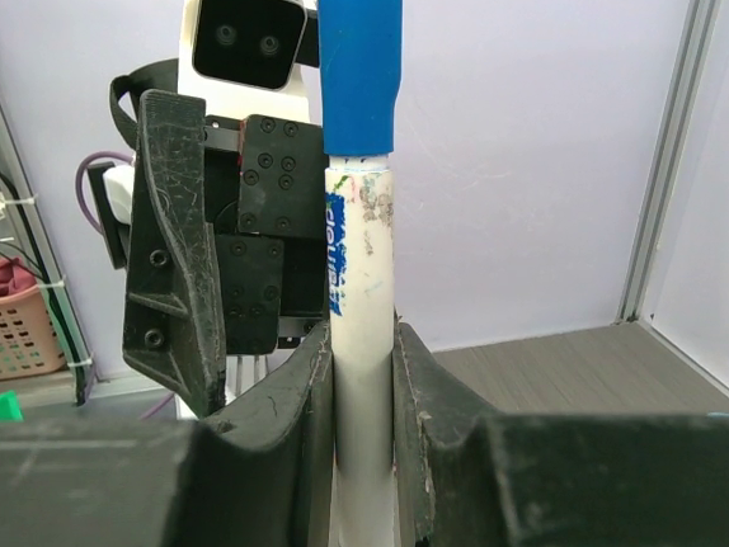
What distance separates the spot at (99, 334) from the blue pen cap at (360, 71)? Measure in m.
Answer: Just about 0.849 m.
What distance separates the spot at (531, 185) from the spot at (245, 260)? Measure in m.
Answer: Just about 0.731 m.
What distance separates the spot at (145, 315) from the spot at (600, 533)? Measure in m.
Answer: Just about 0.179 m.
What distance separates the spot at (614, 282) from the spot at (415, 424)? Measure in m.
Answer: Just about 1.013 m.
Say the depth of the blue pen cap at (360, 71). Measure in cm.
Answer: It's 9.5 cm away.
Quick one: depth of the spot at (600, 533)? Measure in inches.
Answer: 1.2 in or so.
